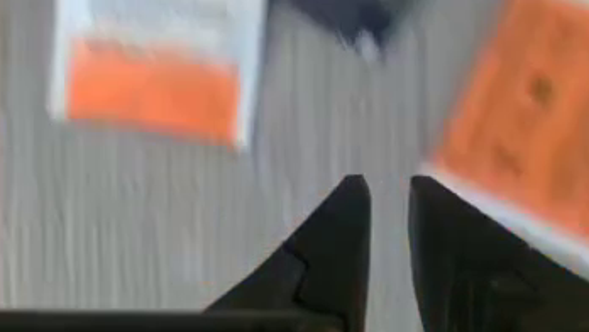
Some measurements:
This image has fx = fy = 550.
<question>More than 9.6cm between the camera and pixel (540, 268)? True or false?</question>
<answer>false</answer>
<question>closer to camera: pixel (29, 48) or pixel (400, 265)?</question>
<answer>pixel (400, 265)</answer>
<question>Which is the more distant of pixel (569, 221) and pixel (51, 288)?</question>
<answer>pixel (51, 288)</answer>
<question>Please estimate how far pixel (51, 288) lies from pixel (569, 221). Answer in centimeters.</question>
<answer>approx. 15.8cm</answer>
<question>What's the 3D distance pixel (29, 48) to pixel (559, 17)? Answer in centimeters.</question>
<answer>approx. 16.1cm</answer>
